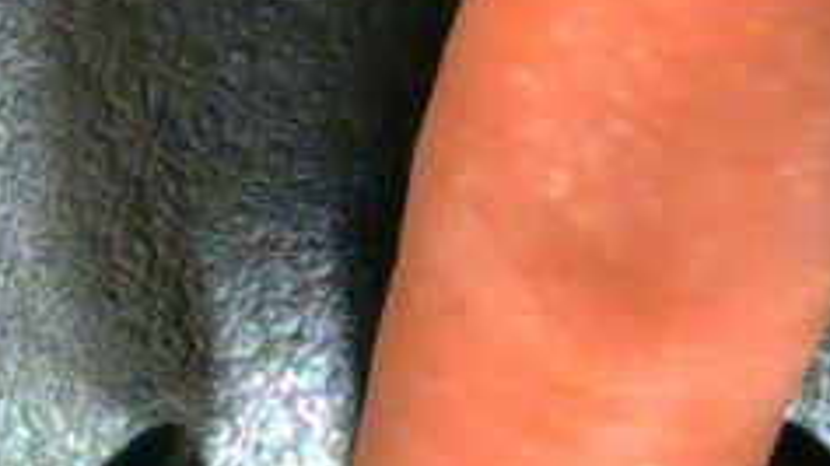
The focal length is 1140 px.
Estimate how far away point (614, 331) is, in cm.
6.5
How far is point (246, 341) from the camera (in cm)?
9.9
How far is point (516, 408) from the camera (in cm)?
6.8
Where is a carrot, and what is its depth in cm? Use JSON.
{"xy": [656, 145], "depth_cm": 6.2}
